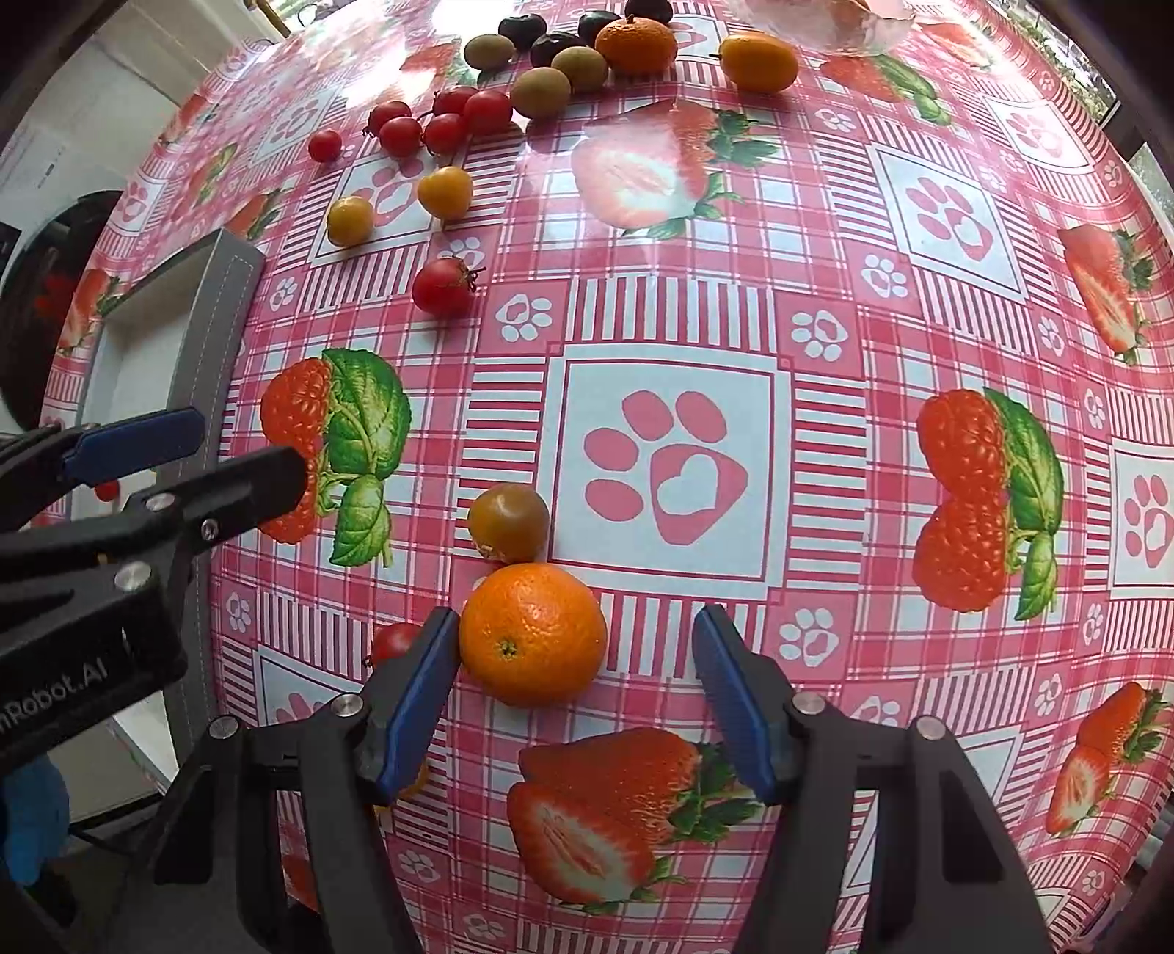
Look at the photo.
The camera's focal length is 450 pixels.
Would the orange at x=532, y=624 go between two walls 2.1 cm apart?
Answer:
No
How far from the camera would you say the orange at x=532, y=624 is? A rough figure will do.
Answer:
Approx. 10 cm
Guess how far the brownish-green tomato at x=507, y=518 is from the lens. A rough figure will do.
Answer:
Approx. 12 cm
What's the z-distance of the small red cherry tomato at x=393, y=641 from the camera? A rough figure will do.
Answer:
Approx. 12 cm
